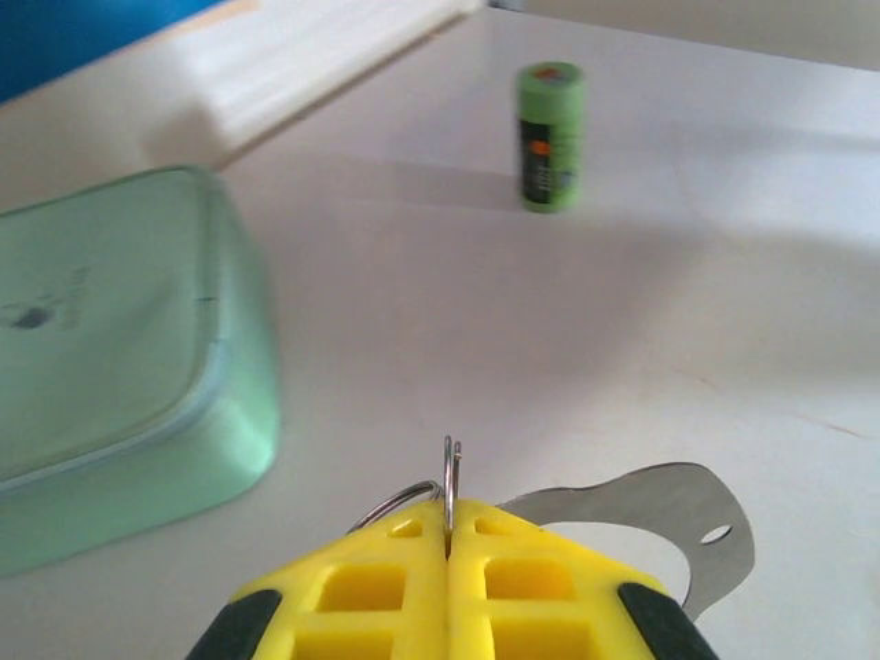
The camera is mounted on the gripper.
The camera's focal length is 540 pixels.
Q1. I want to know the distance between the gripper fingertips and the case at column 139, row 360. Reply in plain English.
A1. Straight-line range from the fingertips to the case at column 139, row 360: 255 millimetres.

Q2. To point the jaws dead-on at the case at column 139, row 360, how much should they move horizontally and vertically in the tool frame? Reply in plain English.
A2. To line the gripper up with the case at column 139, row 360 in its own frame, it should move 165 millimetres to the left and 68 millimetres down.

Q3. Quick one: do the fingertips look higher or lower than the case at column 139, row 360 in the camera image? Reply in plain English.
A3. The fingertips are lower in the camera image.

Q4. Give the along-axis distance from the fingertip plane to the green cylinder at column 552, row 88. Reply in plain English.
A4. The gripper's remaining advance to be level with the green cylinder at column 552, row 88 is 351 millimetres.

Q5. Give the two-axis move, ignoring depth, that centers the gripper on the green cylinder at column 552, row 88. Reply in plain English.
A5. Along its own axes, the gripper should go toward the green cylinder at column 552, row 88 by 75 millimetres to the right and 60 millimetres up.

